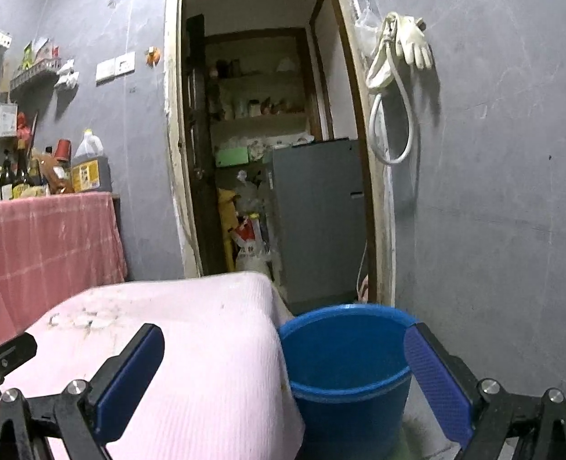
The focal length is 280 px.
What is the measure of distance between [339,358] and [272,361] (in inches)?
12.42

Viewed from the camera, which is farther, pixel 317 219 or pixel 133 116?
pixel 317 219

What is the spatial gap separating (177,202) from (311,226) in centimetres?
66.3

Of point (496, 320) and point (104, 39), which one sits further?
point (104, 39)

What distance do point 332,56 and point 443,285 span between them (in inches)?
63.43

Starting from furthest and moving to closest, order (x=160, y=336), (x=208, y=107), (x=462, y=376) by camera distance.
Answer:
(x=208, y=107)
(x=160, y=336)
(x=462, y=376)

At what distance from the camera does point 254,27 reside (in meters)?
1.95

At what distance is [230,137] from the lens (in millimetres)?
2115

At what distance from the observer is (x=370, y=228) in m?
1.07

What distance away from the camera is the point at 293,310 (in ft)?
4.62

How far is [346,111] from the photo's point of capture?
161.9cm

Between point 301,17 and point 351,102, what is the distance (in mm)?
1101

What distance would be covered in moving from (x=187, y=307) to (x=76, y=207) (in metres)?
0.47

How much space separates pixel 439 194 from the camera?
2.627 ft

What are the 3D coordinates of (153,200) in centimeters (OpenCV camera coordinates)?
(-44.7, -10.8, 89.2)

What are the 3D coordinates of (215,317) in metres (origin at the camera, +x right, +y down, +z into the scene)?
(-0.092, 0.119, 0.361)

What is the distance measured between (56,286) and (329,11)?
206.5cm

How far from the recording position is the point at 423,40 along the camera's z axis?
632mm

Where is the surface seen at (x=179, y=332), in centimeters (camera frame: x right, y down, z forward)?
(-13.3, 13.1, 32.5)

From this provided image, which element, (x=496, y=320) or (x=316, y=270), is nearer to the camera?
(x=496, y=320)

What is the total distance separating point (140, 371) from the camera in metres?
0.08

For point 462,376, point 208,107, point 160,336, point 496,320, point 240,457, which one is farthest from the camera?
point 208,107

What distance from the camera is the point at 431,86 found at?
28.10 inches
